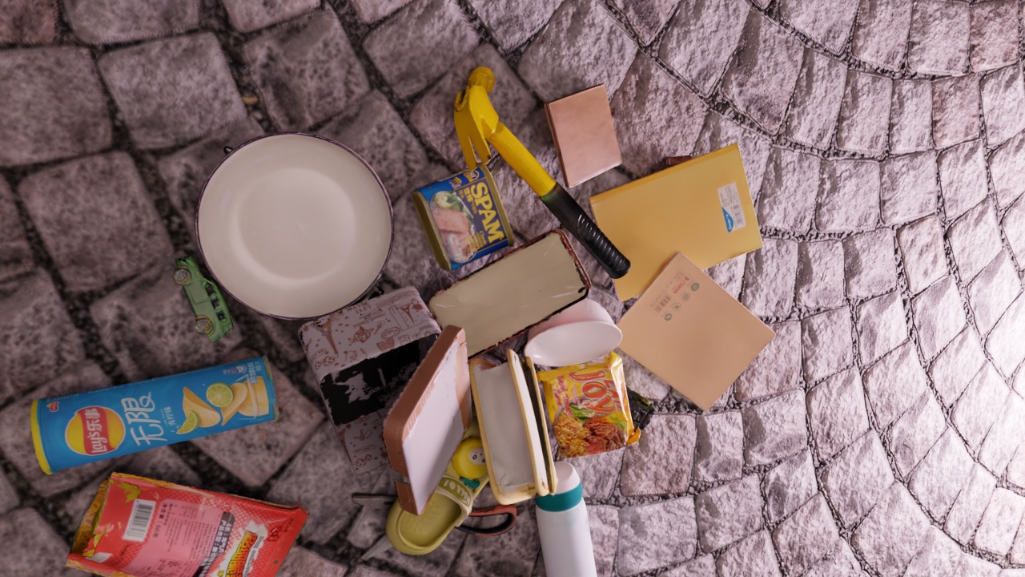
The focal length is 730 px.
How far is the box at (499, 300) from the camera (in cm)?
80.7
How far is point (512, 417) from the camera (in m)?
0.826
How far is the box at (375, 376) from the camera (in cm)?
73.9
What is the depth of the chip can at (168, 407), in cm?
72.2
